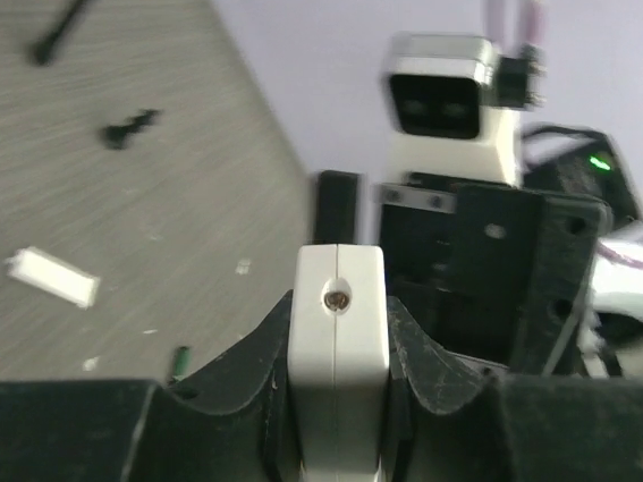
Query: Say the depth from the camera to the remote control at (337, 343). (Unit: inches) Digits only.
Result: 3.7
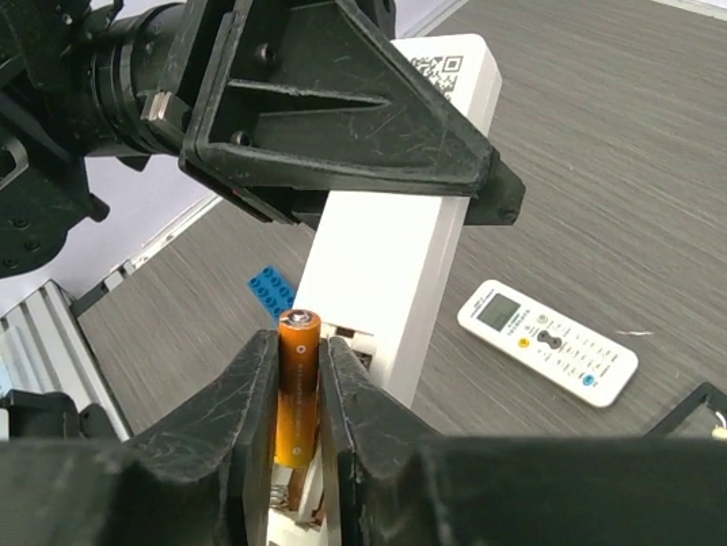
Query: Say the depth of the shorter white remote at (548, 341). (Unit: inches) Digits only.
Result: 18.0
